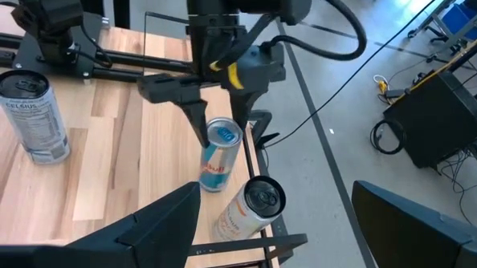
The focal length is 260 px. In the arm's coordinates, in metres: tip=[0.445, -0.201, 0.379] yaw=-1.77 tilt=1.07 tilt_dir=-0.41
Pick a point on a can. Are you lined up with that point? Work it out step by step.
Can: at (32, 116)
Where the gripper would land if lowered straight down: below the picture
Offset right in the picture ≈ -0.234 m
Offset up in the picture ≈ 0.186 m
Picture right, in the arm's axes = (cos(yaw), sin(yaw)) = (cos(-1.77), sin(-1.77)) = (-0.198, -0.980)
Picture up, in the arm's axes = (-sin(yaw), cos(yaw)) = (0.980, -0.198)
Move = offset right · picture right + offset up · picture up = -0.234 · (-0.198, -0.980) + 0.186 · (0.980, -0.198) = (0.229, 0.192) m
Goal = tip + move = (0.445, -0.201) + (0.229, 0.192) = (0.674, -0.009) m
Length of the move = √(0.229² + 0.192²) = 0.299 m
Lined up (within 0.02 m)? 0.299 ≥ 0.02, so no
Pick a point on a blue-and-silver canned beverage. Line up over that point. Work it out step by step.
Blue-and-silver canned beverage: at (218, 156)
Where the gripper would land if lowered straight down: below the picture
Offset right in the picture ≈ 0.009 m
Offset up in the picture ≈ 0.156 m
Picture right, in the arm's axes = (cos(yaw), sin(yaw)) = (cos(-1.77), sin(-1.77)) = (-0.198, -0.980)
Picture up, in the arm's axes = (-sin(yaw), cos(yaw)) = (0.980, -0.198)
Move = offset right · picture right + offset up · picture up = 0.009 · (-0.198, -0.980) + 0.156 · (0.980, -0.198) = (0.151, -0.040) m
Goal = tip + move = (0.445, -0.201) + (0.151, -0.040) = (0.596, -0.241) m
Length of the move = √(0.151² + (-0.040)²) = 0.156 m
Lined up to begin with (within 0.02 m)? 0.156 ≥ 0.02, so no
